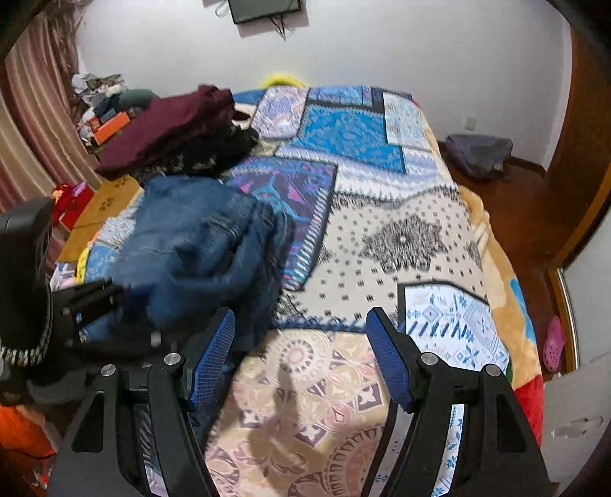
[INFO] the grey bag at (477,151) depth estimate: 0.96 meters
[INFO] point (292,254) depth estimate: 0.29 meters
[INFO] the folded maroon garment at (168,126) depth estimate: 0.31 meters
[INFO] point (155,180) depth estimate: 0.33 meters
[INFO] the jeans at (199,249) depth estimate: 0.20 meters
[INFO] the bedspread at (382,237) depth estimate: 0.27 meters
